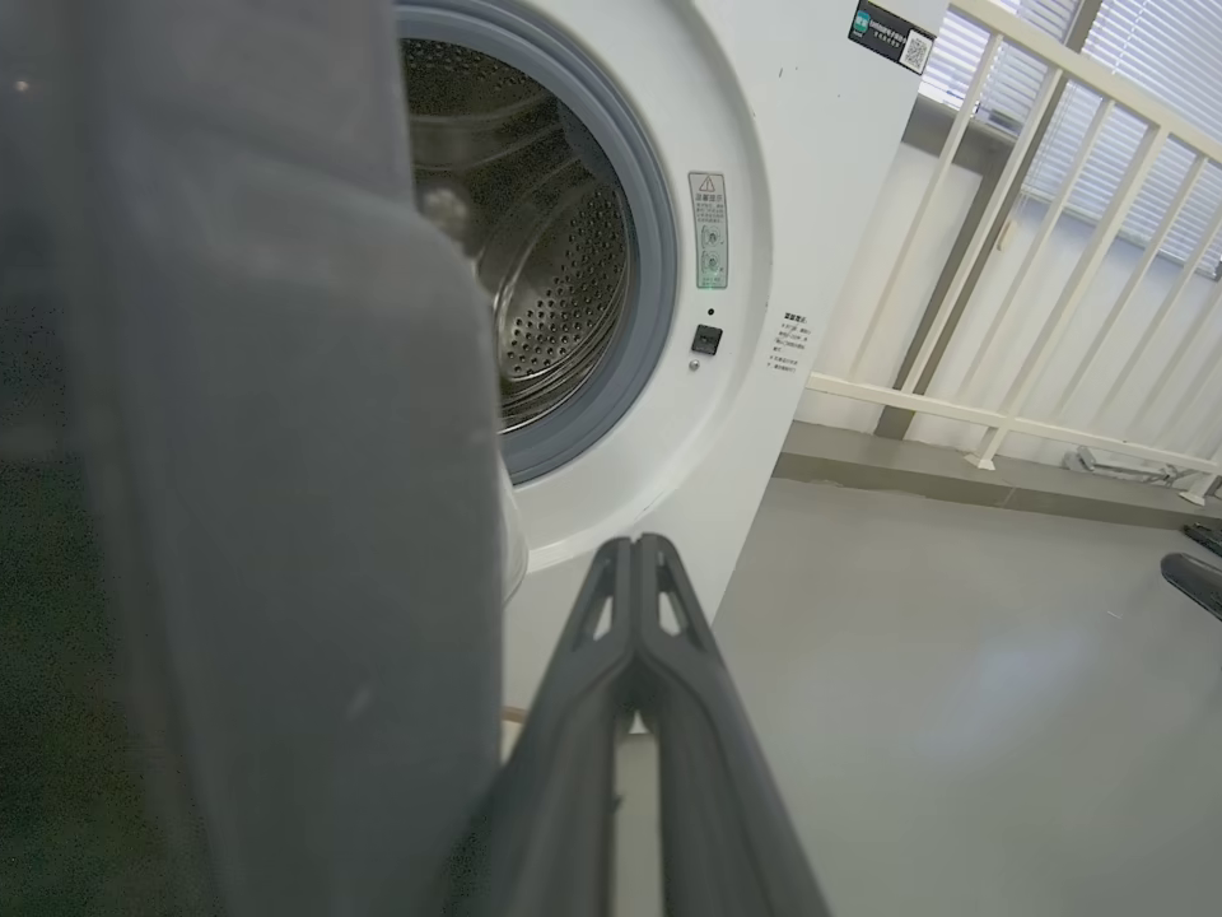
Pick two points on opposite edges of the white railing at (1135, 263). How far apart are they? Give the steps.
True size ≈ 69.7 cm
Endpoints: (1054, 440), (1197, 128)
Size in pixels = √((1197 - 1054)² + (440 - 128)²) = 343 px
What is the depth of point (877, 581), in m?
1.097
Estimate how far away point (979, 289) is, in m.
1.372
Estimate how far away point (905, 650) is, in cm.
94.5
